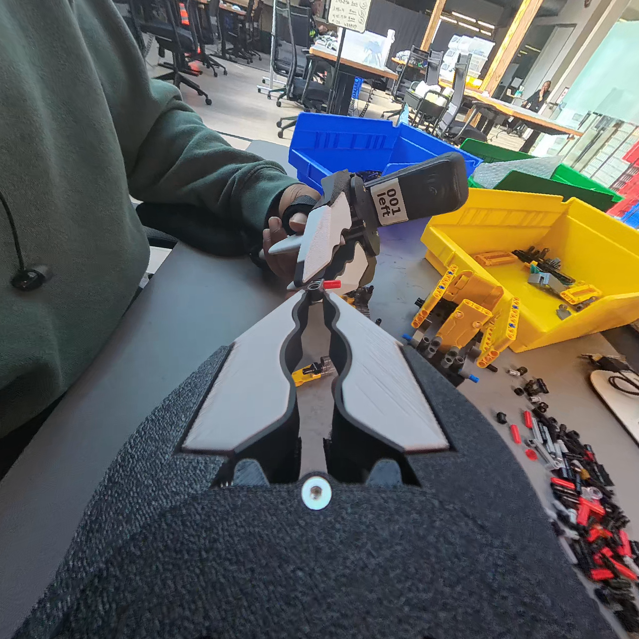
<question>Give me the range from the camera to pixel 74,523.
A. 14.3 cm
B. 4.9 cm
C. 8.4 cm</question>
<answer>A</answer>
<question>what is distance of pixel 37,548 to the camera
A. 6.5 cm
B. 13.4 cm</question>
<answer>B</answer>
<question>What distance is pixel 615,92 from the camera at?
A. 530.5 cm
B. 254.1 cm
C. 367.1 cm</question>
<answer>C</answer>
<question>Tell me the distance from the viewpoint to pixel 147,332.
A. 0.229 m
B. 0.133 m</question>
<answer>A</answer>
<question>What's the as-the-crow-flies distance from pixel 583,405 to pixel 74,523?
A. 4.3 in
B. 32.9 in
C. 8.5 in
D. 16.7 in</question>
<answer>D</answer>
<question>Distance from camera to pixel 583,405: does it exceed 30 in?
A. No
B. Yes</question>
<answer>A</answer>
